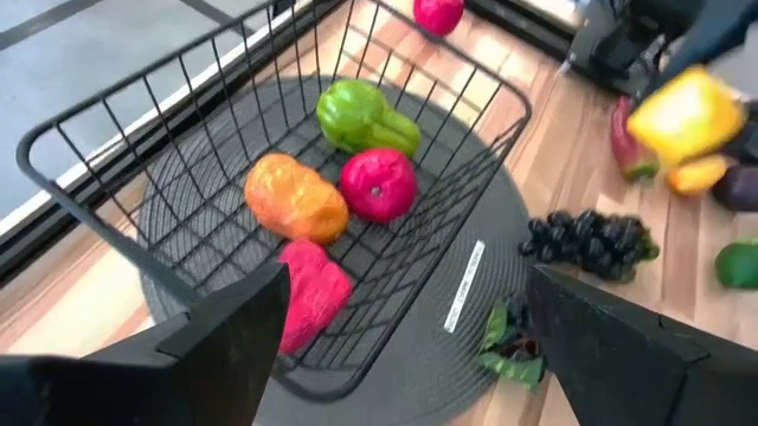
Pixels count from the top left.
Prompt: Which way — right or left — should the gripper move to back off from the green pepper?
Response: right

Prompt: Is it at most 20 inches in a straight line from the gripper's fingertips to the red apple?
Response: Yep.

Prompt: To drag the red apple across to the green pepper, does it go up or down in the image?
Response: up

